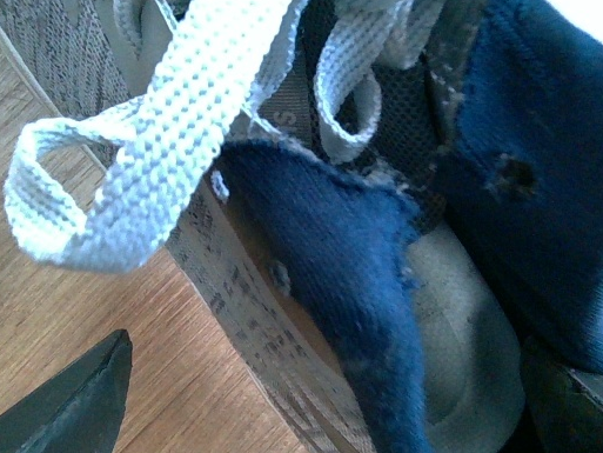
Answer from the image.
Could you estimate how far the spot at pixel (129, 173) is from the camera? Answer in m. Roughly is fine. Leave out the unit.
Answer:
0.06
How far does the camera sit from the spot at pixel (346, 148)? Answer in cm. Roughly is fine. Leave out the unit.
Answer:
7
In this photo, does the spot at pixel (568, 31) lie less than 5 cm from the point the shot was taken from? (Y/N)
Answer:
N
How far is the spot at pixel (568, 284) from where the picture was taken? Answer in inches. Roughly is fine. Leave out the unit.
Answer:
3
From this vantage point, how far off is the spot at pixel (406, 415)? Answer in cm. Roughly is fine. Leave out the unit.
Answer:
6
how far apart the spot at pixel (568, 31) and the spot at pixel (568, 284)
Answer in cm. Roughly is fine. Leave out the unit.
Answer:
4
